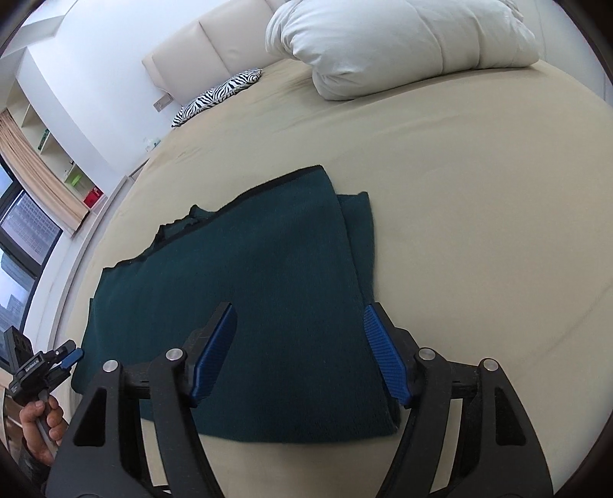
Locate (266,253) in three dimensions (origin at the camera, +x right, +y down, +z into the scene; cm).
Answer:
(-3.3, 0.4, 24.2)

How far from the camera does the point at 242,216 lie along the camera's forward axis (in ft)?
0.98

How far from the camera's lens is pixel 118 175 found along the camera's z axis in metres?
1.54

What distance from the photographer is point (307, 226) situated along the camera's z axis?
0.784 feet

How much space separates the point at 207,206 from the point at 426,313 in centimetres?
35.5

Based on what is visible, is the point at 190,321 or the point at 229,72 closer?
the point at 190,321

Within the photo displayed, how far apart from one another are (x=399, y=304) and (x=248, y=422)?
0.487 feet

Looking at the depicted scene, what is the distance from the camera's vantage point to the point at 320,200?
0.831ft

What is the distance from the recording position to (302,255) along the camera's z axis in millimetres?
218

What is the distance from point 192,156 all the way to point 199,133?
23.8 cm

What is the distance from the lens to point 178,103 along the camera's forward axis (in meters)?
1.52

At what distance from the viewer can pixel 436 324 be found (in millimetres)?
141

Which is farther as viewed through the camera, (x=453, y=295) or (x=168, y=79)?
(x=168, y=79)

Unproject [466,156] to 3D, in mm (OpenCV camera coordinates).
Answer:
(190, -105, 209)

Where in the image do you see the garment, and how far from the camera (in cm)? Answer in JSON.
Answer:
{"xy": [245, 291], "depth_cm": 22.4}

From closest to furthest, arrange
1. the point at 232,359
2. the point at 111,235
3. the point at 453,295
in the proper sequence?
the point at 453,295, the point at 232,359, the point at 111,235

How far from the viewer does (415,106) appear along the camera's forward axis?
1.013 ft

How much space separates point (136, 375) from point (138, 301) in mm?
293
